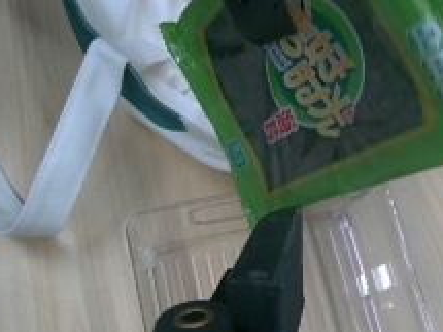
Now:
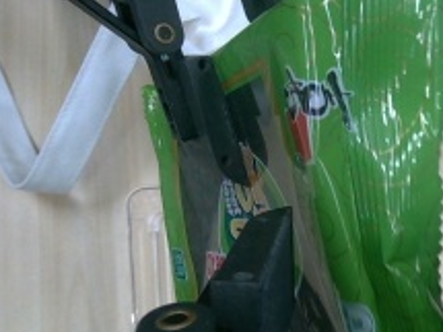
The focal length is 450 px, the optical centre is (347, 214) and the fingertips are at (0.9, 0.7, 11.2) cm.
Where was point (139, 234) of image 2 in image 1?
[136, 269]
